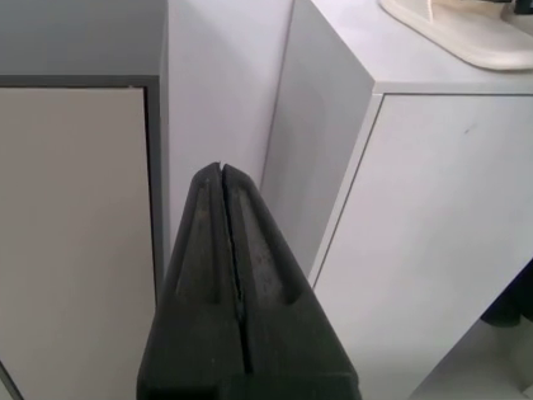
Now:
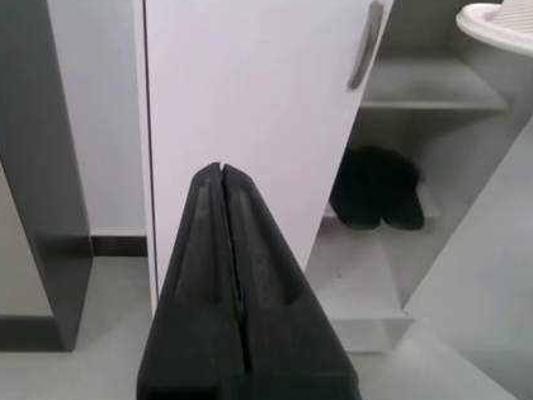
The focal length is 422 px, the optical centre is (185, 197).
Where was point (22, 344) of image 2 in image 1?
out of view
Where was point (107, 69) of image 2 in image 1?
[220, 148]
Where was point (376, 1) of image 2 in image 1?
out of view
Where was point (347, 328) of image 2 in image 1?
out of view
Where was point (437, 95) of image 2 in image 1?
out of view
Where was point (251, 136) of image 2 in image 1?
[433, 262]
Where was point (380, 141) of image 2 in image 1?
hidden
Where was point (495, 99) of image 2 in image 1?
out of view
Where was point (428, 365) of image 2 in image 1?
out of view
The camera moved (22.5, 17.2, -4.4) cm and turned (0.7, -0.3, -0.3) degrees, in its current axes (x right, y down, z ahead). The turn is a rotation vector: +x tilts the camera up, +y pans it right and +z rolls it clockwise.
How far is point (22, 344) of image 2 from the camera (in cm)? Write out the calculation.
Same point in image 1: out of view, so can't triangulate
Depth ≈ 96.3 cm
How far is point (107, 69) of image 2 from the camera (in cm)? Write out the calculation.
Same point in image 1: (220, 148)
Lens distortion: small
With the camera's turn undone = (220, 148) rotated by (-0.7, 0.3, 0.3) degrees = (222, 153)
Shift in x = 222 - 107 = 115 px
Pixels from centre = 222 - 185 = 37 px
Depth = (focal length * move right - pixels from centre * move ahead) / shift = (422 * 22.5 - 37 * (-4.4)) / 115 = (9495 - (-162.8)) / 115 = 9657.8 / 115 = 84.0 cm
